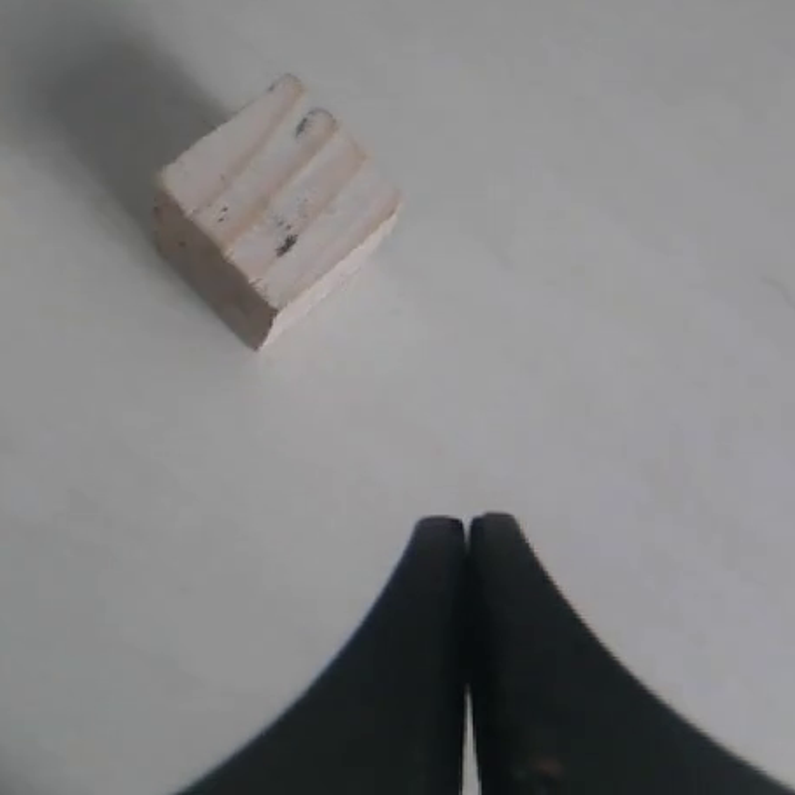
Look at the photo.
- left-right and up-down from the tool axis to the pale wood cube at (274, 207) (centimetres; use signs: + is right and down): [-5, -3]
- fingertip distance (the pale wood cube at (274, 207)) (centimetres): 14
